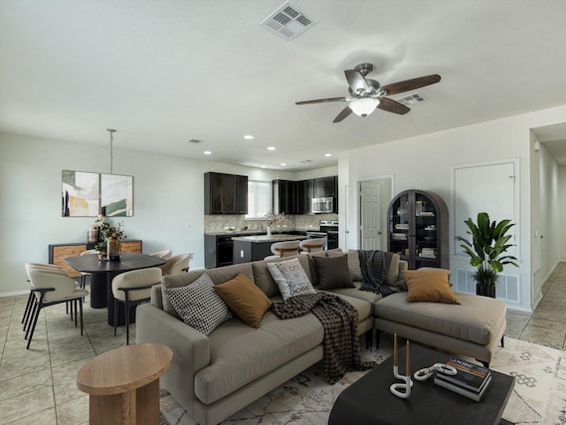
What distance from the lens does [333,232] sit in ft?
27.3

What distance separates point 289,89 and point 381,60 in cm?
103

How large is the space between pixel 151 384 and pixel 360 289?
2.38 metres

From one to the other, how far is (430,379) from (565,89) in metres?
3.58

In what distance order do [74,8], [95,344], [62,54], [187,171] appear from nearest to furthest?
[74,8] < [62,54] < [95,344] < [187,171]

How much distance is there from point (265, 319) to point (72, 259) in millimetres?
3119

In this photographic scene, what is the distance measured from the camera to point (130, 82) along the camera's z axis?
315cm

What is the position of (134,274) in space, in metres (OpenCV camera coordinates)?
(-1.63, 0.68, 3.33)

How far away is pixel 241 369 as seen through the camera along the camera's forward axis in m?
1.91

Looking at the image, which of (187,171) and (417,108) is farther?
(187,171)

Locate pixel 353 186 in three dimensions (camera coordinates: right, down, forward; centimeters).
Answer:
(147, -54, 622)

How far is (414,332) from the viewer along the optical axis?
9.22 ft

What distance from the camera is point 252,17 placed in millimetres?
2131

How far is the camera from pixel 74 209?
18.8 feet

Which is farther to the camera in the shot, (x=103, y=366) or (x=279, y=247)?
(x=279, y=247)

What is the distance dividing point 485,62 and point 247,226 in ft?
22.0

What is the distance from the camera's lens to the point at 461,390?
1638mm

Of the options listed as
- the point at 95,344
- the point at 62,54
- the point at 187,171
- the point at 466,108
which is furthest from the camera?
the point at 187,171

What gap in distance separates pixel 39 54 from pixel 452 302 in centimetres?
438

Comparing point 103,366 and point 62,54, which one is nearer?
point 103,366

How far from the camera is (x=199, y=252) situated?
24.7 ft

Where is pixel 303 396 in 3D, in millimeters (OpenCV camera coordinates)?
(161, 1401, 2281)

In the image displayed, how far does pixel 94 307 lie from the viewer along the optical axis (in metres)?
4.26
